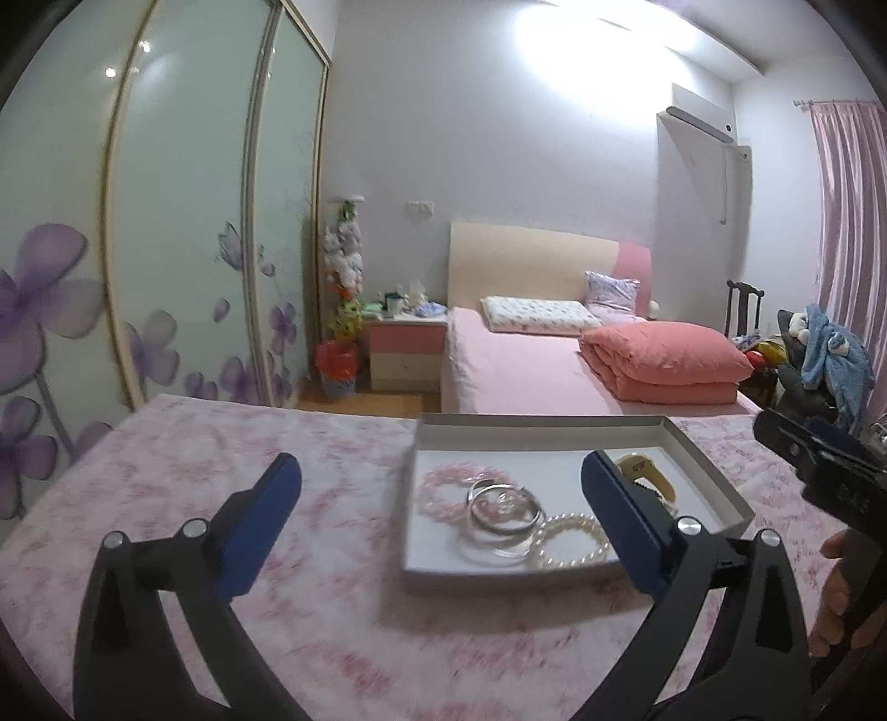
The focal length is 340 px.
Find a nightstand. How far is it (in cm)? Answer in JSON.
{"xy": [404, 344], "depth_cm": 195.8}
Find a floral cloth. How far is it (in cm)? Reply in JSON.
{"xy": [358, 646], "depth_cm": 15.3}
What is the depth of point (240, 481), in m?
0.282
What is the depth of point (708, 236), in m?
2.053
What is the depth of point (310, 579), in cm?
19.8
